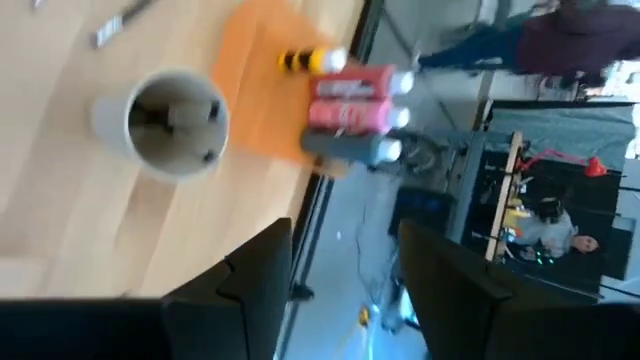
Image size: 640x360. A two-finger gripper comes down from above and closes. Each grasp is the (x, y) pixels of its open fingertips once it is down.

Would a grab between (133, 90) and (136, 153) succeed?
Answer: No

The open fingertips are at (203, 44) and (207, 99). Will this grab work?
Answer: No

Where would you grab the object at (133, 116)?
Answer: [[122, 68], [152, 181]]

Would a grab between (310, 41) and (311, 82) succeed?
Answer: No

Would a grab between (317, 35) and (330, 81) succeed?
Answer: Yes

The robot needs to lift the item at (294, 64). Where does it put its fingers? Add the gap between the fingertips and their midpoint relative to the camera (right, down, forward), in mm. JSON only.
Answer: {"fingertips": [[320, 41], [322, 80]], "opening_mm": 51, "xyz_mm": [5, -159, 445]}

